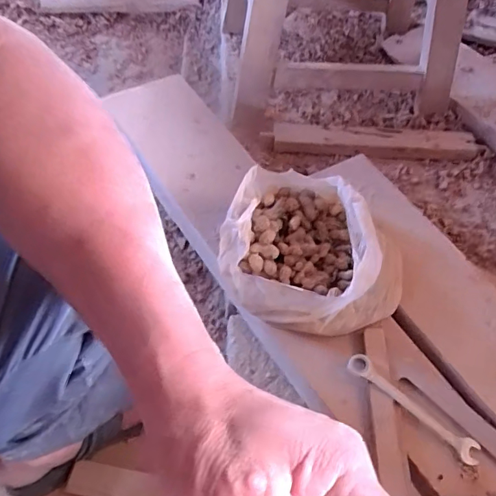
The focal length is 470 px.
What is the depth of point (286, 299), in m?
0.58
